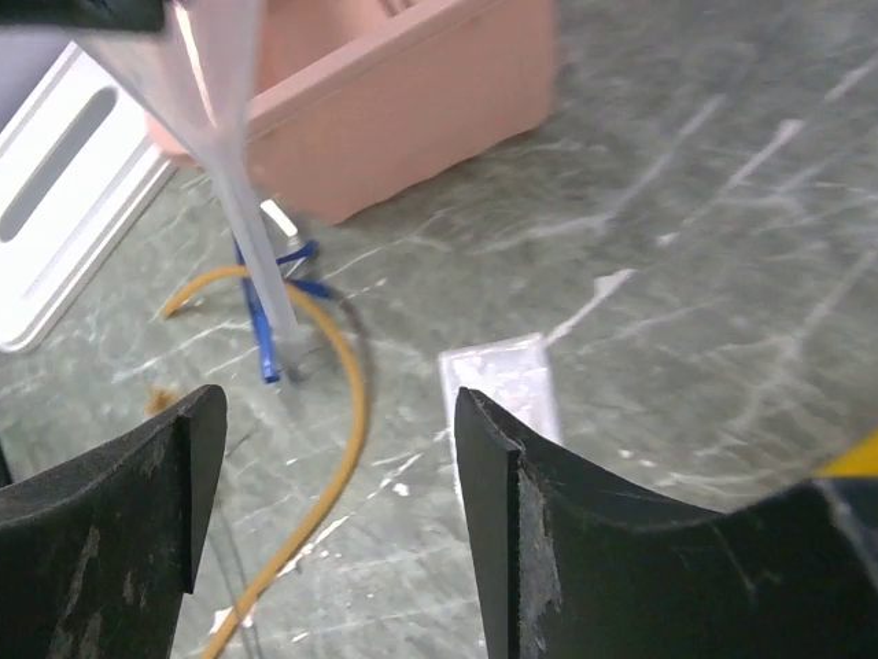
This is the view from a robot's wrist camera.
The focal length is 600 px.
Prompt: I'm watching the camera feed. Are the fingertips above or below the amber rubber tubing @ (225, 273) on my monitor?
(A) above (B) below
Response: (B)

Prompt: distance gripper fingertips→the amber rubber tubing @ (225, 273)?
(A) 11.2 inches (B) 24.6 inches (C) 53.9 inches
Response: (A)

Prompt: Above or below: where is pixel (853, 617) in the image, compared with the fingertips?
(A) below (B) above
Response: (A)

